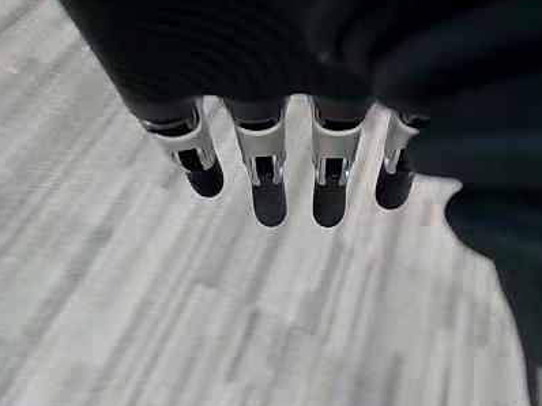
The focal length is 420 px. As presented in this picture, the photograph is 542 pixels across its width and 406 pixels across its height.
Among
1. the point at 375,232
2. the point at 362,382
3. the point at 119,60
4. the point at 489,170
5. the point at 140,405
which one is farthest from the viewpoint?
the point at 375,232

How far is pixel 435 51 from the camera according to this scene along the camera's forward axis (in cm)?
5.5

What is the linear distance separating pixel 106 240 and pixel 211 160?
49.2cm

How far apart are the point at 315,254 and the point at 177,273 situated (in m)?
0.24

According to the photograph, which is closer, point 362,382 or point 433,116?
point 433,116

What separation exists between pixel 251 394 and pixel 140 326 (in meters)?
0.18

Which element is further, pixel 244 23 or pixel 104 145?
pixel 104 145

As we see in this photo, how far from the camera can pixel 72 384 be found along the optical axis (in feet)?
1.68

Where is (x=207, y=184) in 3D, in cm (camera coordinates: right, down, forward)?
(-2.6, -0.7, 18.7)

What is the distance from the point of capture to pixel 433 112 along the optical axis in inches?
2.46

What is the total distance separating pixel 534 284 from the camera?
0.190 feet

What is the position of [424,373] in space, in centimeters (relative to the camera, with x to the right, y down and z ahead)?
(27.4, 30.4, 70.7)

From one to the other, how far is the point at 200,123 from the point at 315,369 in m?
0.58

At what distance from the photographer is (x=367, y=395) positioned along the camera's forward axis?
646 millimetres

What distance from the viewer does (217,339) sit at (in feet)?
1.95

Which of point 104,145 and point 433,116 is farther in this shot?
point 104,145

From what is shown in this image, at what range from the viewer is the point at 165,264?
621 mm

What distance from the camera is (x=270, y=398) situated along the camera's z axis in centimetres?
58.3

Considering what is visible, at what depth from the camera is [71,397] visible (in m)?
0.51

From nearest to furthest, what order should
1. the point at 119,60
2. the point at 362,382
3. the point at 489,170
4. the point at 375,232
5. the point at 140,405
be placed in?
the point at 489,170 < the point at 119,60 < the point at 140,405 < the point at 362,382 < the point at 375,232

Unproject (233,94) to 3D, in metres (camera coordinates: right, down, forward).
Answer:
(-0.007, -0.020, 0.087)

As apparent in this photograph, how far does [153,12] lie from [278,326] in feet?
2.02

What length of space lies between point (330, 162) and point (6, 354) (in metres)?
0.52
